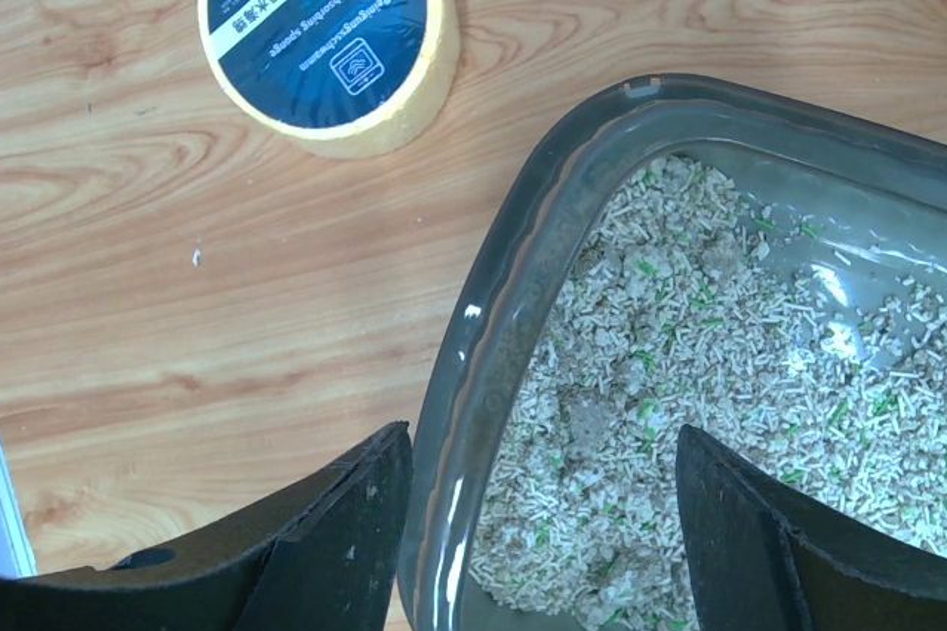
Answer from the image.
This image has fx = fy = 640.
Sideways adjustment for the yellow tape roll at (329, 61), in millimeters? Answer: That's 90 millimeters to the left.
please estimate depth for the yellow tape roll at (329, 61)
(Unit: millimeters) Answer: It's about 264 millimeters away.
